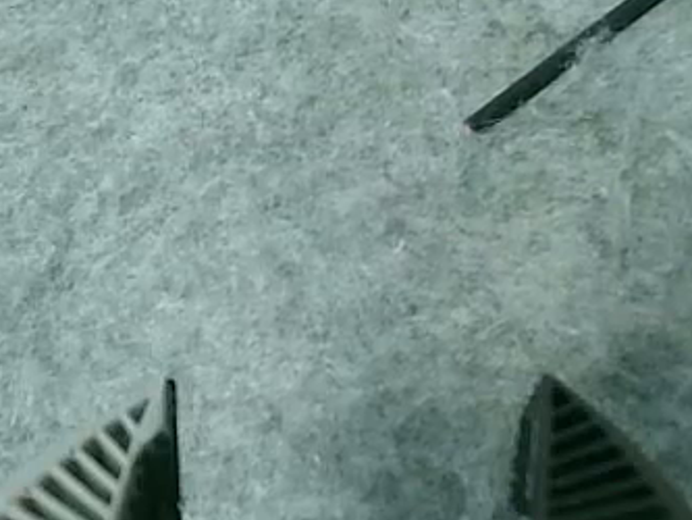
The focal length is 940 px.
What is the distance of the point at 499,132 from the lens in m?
0.208

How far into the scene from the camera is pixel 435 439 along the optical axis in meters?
0.180

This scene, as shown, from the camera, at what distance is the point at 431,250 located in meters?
0.198

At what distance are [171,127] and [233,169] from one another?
2.3cm

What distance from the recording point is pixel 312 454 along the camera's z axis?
0.184m

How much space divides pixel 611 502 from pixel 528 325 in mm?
85

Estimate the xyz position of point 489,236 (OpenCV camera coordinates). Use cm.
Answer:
(3.0, -0.5, 19.7)

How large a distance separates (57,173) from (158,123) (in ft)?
0.095

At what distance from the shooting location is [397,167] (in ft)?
0.688

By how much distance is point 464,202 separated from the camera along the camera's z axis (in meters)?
0.202

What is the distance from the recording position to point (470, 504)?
173 mm

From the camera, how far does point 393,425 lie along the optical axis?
0.601 feet

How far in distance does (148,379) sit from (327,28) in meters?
0.098

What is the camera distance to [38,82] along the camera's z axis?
9.80 inches

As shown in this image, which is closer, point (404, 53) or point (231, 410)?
point (231, 410)

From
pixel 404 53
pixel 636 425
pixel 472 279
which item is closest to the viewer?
pixel 636 425

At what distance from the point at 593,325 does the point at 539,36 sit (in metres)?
0.072

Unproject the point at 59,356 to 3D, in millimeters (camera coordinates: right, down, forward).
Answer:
(-65, 22, 208)

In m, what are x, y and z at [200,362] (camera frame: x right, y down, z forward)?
(-0.031, 0.022, 0.199)

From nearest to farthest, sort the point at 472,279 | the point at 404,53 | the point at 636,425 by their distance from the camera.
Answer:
the point at 636,425
the point at 472,279
the point at 404,53

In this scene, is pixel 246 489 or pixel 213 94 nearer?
pixel 246 489

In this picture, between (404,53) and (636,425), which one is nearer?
(636,425)

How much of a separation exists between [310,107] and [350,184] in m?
0.025
